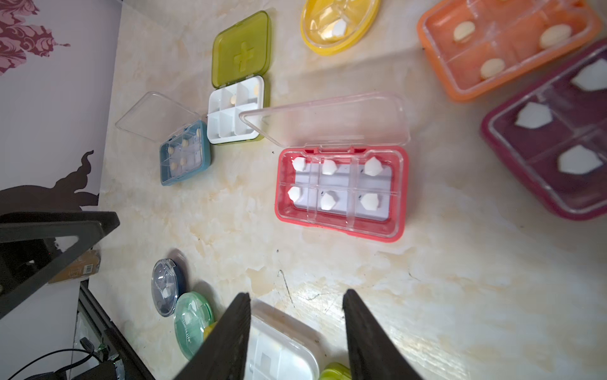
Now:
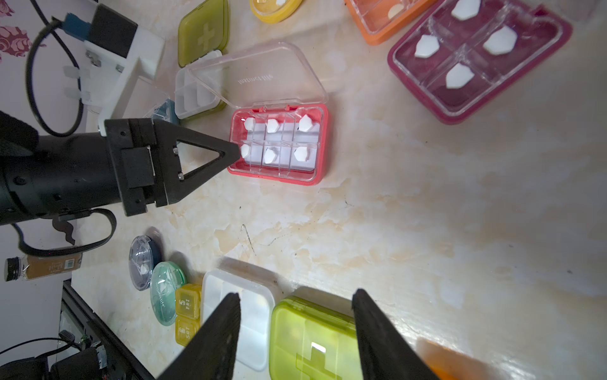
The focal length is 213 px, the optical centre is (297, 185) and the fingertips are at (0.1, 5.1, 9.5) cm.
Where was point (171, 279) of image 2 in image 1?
[197, 311]
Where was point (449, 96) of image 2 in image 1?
[562, 182]
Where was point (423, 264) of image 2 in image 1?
[511, 368]
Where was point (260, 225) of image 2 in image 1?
[301, 276]
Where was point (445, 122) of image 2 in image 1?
[555, 213]
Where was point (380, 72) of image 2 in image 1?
[462, 133]
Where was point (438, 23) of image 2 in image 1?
[551, 91]
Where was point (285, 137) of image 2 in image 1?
[346, 180]
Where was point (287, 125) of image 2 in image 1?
[347, 167]
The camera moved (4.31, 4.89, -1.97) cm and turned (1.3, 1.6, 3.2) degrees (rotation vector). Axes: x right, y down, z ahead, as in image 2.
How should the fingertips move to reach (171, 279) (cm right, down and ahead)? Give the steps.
Match in image 1: (197, 311)
Lens distortion: small
With the camera's turn undone = (197, 311) rotated by (-1.3, -1.6, -3.2) degrees = (196, 325)
Parallax in y = 325 - 279 = 46 px
Pixels from centre = 325 - 185 = 140 px
Depth = (focal length * move down - pixels from centre * move ahead) / parallax = (213 * 4.89 - 140 * (-1.97)) / 46 = (1041.57 - (-275.8)) / 46 = 1317.37 / 46 = 28.6 cm
Right of the camera: about -16.9 cm
Down from the camera: about 11.8 cm
From the fingertips = (right, down, depth) - fingertips = (-16.9, 11.8, 28.6) - (0.1, 5.1, 9.5) = (-17.0, 6.7, 19.1) cm
Between the fingers? no
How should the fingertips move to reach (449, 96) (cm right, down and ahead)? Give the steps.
Match in image 1: (562, 182)
Lens distortion: small
With the camera's turn undone = (562, 182) rotated by (-1.3, -1.6, -3.2) degrees = (547, 173)
Parallax in x = 547 - 449 = 98 px
Pixels from centre = 547 - 297 = 250 px
Depth = (focal length * move right - pixels from centre * move ahead) / parallax = (213 * 4.31 - 250 * (-1.97)) / 98 = (918.03 - (-492.5)) / 98 = 1410.53 / 98 = 14.4 cm
Right of the camera: about 10.4 cm
Down from the camera: about -5.6 cm
From the fingertips = (right, down, depth) - fingertips = (10.4, -5.6, 14.4) - (0.1, 5.1, 9.5) = (10.3, -10.7, 4.9) cm
Between the fingers? no
